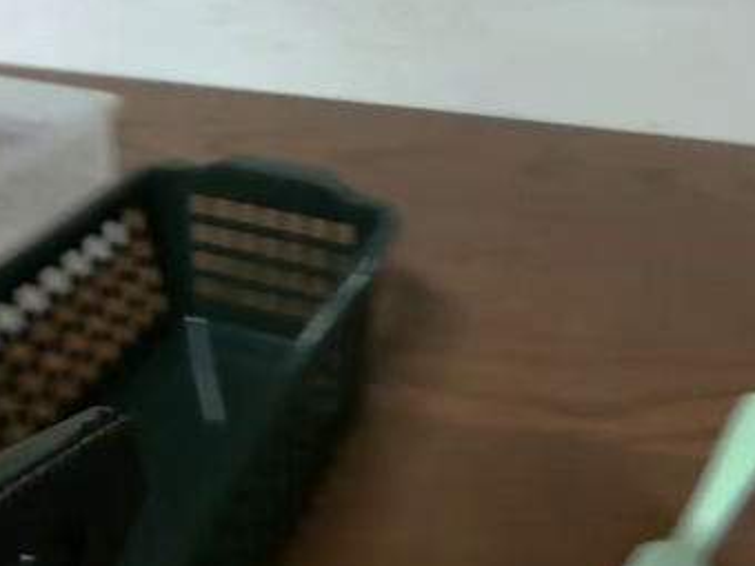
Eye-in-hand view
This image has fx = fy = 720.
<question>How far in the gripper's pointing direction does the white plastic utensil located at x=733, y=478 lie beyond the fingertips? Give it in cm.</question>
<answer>It's 16.2 centimetres.</answer>
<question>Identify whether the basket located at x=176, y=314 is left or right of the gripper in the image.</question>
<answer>For the basket located at x=176, y=314, it's left.</answer>
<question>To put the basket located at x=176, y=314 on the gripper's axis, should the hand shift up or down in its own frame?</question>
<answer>The gripper should go down.</answer>
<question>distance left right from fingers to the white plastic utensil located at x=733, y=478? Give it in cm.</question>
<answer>Something like 11.1 centimetres to the right.</answer>
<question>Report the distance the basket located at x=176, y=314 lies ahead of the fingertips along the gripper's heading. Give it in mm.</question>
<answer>It's 232 millimetres.</answer>
